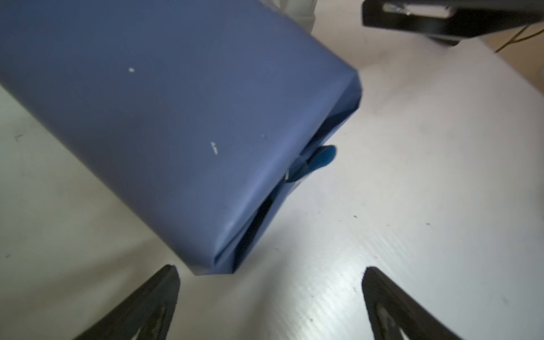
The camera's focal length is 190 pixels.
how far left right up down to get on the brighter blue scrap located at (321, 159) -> Right 29 mm, up 44 mm.
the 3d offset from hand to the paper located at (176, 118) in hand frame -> Left 39 mm, up 70 mm, forward 20 mm.
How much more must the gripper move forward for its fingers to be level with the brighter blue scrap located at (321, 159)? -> Around 38 mm.
